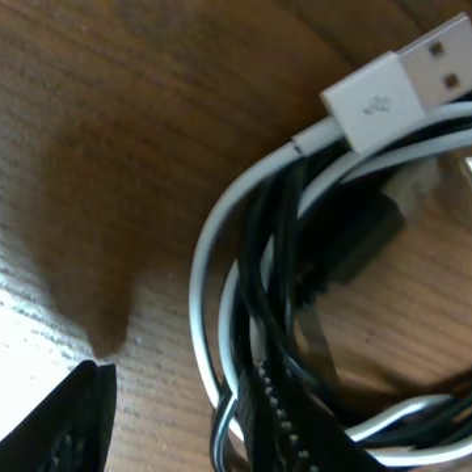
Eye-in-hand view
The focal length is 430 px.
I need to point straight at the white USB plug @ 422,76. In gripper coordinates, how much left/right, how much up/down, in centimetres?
Right 4.6 cm, up 6.4 cm.
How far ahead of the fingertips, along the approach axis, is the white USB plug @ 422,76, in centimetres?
1.4 cm.
